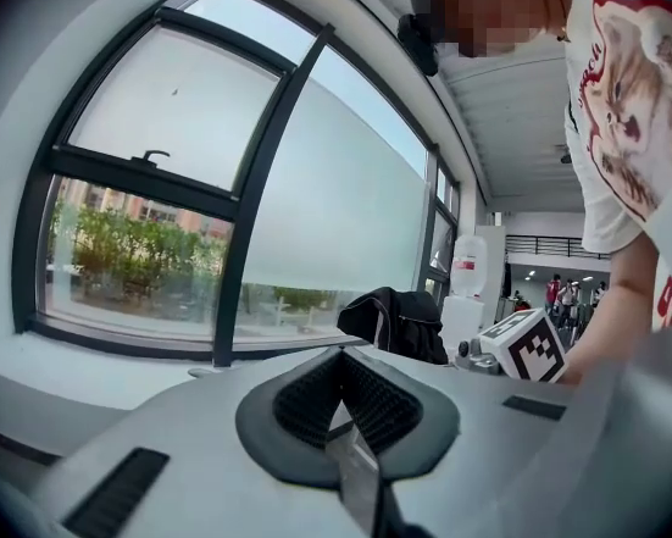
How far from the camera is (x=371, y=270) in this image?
54.73 inches

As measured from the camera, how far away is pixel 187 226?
64.8 cm

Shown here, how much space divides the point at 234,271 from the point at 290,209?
1.406 ft

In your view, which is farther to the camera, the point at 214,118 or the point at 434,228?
the point at 434,228

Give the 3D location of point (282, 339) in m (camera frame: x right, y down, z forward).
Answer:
(-0.303, 0.402, 0.995)

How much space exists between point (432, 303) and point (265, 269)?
864mm

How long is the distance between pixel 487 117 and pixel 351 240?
2329 millimetres

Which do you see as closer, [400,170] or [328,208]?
[328,208]

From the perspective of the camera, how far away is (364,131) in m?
1.162

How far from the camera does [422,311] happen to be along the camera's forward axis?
80.6cm

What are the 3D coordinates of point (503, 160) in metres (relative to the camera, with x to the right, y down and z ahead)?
(2.541, -1.618, 1.907)

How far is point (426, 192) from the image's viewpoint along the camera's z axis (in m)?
1.829

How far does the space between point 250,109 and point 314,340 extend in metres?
1.325

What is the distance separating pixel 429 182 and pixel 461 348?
218.6cm

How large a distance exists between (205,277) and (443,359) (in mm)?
1196

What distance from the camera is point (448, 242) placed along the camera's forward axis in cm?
238.0

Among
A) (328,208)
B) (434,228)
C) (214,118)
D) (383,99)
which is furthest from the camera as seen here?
(434,228)

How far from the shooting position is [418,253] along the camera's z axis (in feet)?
5.968

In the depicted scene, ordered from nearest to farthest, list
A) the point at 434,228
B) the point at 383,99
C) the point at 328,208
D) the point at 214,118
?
the point at 214,118
the point at 328,208
the point at 383,99
the point at 434,228

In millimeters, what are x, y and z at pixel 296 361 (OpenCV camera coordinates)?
(-20, 47, 87)

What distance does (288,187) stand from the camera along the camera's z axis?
2.917ft

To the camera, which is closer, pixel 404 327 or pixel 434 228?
pixel 404 327

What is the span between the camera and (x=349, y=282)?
49.46 inches
